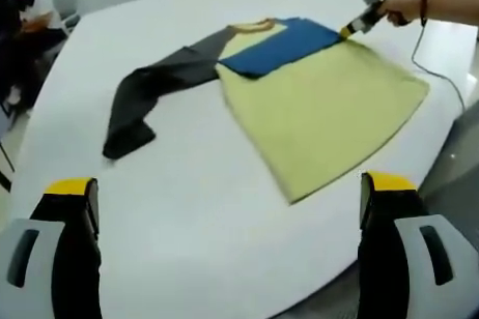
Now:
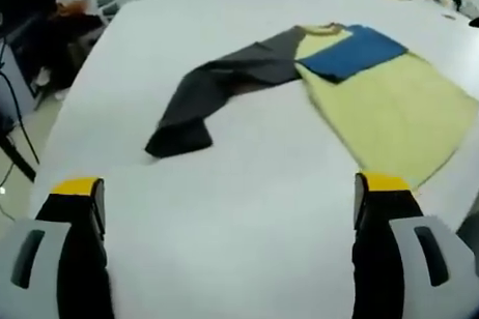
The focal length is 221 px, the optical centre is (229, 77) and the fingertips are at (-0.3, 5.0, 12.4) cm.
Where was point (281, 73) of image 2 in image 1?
[201, 74]
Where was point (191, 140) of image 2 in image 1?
[142, 136]
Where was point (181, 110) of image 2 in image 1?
[123, 113]
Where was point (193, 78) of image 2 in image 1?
[127, 83]
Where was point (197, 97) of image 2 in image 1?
[132, 101]
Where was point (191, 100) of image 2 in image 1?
[128, 104]
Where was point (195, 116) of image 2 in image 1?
[135, 118]
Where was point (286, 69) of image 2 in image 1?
[206, 71]
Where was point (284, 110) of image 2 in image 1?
[203, 107]
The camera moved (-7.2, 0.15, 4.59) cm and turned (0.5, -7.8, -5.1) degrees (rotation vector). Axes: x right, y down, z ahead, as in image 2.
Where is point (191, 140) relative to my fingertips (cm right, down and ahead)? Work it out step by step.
In image 1: (142, 136)
Lens distortion: too large to triangulate
Depth by eye: about 23.7 cm
Right of the camera: about -4.3 cm
Down from the camera: about 7.1 cm
Offset = (right, down, depth) - fingertips = (-4.3, 7.1, 23.7) - (-0.3, 5.0, 12.4) = (-4.0, 2.1, 11.3) cm
If I closed now, would that point be between the fingertips? no
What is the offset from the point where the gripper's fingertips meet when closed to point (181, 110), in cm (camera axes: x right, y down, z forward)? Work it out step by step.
In image 1: (123, 113)
Lens distortion: too large to triangulate
Depth by eye: about 27.9 cm
Right of the camera: about -6.2 cm
Down from the camera: about 4.3 cm
Offset = (right, down, depth) - fingertips = (-6.2, 4.3, 27.9) - (-0.3, 5.0, 12.4) = (-5.9, -0.7, 15.5) cm
If I closed now, would that point be between the fingertips? no
